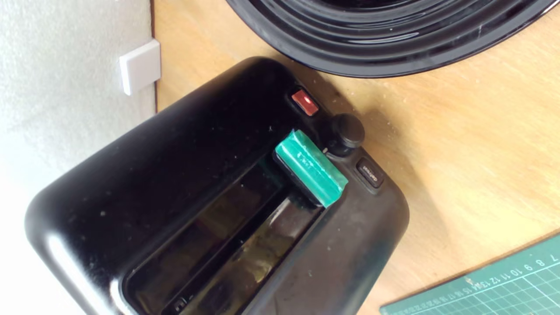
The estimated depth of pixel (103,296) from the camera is 132 millimetres.
